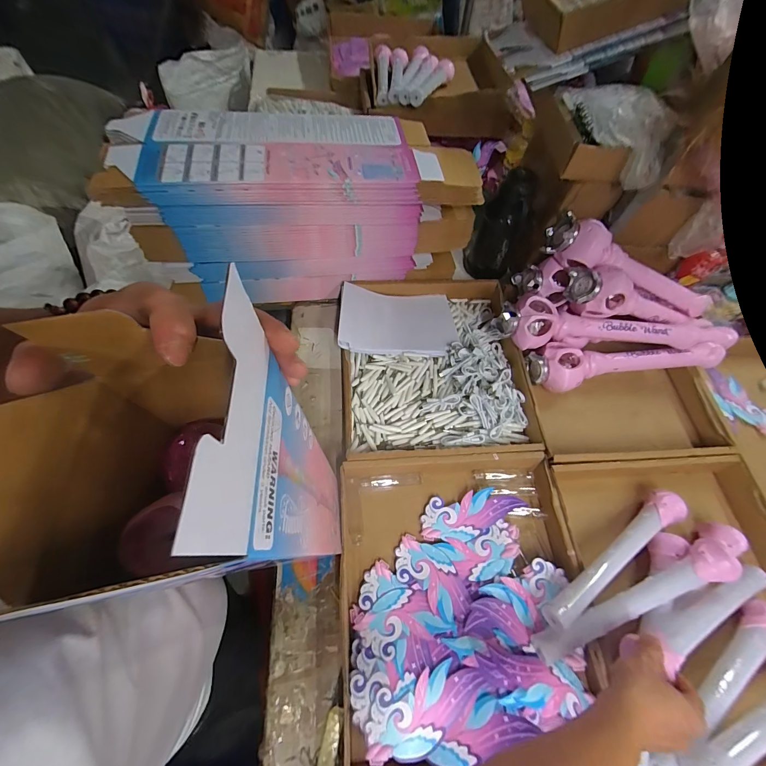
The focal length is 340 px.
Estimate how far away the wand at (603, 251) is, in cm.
65.0
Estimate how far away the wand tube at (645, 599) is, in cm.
46.6
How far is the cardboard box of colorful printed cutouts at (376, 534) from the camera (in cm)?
48.3
